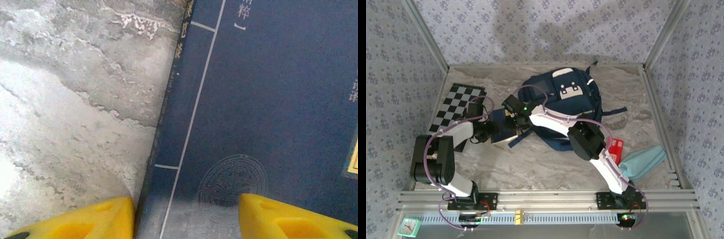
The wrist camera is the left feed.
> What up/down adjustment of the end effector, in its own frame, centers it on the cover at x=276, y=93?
Up by 1.6 inches.
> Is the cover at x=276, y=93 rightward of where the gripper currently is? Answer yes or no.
Yes.
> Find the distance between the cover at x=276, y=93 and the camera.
Approx. 3.6 inches.
